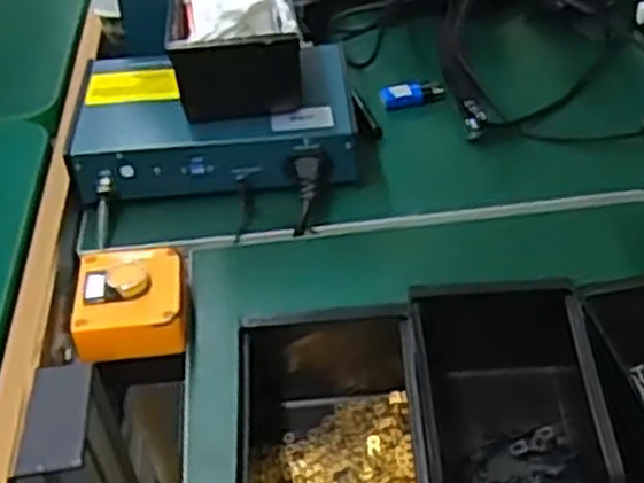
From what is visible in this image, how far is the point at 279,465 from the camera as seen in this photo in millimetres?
559

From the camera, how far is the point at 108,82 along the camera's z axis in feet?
2.666

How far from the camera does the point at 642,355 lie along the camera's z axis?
24.53 inches

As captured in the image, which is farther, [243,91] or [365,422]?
[243,91]

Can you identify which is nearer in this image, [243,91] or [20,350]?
[20,350]

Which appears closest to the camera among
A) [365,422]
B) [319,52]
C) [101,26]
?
[365,422]

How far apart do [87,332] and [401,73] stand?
0.471 m

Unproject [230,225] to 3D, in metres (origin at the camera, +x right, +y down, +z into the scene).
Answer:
(-0.077, -0.014, 0.771)

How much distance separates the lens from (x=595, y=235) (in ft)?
2.288

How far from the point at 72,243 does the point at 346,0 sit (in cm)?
45.9

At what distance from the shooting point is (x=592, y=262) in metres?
0.684

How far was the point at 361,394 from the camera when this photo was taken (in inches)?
23.68

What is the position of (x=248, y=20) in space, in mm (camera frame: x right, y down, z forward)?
(-59, -180, 743)

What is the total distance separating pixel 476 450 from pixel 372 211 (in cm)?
24.4

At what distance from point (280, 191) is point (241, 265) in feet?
0.261

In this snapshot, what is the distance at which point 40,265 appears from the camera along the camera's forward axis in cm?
67.3

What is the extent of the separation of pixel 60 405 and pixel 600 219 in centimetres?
42.1

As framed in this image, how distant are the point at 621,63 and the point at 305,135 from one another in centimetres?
33.1

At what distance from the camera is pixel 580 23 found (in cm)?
93.4

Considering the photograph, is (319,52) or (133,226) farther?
(319,52)

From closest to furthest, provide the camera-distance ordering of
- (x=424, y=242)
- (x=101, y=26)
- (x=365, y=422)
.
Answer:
(x=365, y=422)
(x=424, y=242)
(x=101, y=26)

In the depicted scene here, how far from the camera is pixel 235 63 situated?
74.7 centimetres

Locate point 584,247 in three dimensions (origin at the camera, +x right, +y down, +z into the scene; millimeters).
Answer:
(205, 4, 692)
